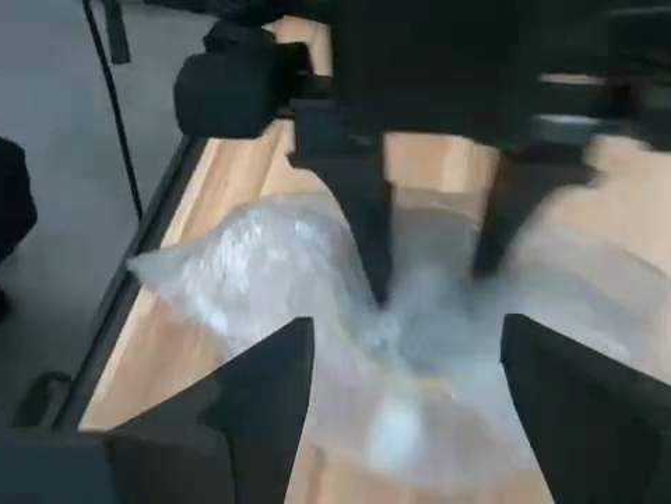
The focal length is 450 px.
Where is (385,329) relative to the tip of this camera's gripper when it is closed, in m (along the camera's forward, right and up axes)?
(0.094, 0.005, -0.016)

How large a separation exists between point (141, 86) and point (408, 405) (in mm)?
1325

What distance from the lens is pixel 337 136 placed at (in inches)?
6.63

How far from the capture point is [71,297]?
1005 millimetres

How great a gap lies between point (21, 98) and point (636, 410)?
1569 millimetres

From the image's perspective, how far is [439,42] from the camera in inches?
3.82

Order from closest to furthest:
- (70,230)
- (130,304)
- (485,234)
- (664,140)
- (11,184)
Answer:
(664,140), (485,234), (130,304), (11,184), (70,230)

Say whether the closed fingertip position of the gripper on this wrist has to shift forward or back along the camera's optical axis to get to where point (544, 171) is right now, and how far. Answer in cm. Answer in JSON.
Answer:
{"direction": "forward", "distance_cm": 4.3}

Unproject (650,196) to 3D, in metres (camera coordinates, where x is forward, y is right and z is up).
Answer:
(0.355, 0.259, 0.045)

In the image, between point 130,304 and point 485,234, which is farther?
point 130,304

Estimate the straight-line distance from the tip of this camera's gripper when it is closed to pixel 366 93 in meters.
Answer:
0.058

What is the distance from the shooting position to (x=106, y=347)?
291 millimetres

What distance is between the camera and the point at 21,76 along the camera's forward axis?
51.68 inches

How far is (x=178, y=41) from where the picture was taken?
137.1 cm

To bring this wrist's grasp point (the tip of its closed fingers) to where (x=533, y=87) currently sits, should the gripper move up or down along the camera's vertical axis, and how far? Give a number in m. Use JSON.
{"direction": "up", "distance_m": 0.056}

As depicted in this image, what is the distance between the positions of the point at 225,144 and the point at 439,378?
0.258 meters

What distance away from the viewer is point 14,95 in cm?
128.0

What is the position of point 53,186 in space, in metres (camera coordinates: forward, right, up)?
(1.137, -0.682, 0.158)

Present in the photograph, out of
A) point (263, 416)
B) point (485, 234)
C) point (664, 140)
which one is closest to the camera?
point (263, 416)

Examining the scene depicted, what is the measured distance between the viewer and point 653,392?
0.064 m

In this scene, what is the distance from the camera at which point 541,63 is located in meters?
0.096

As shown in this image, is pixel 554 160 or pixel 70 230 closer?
pixel 554 160

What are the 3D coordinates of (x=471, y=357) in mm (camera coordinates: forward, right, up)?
(196, 60, -47)

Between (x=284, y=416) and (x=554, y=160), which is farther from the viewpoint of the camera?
(x=554, y=160)

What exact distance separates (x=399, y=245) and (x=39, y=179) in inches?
47.45
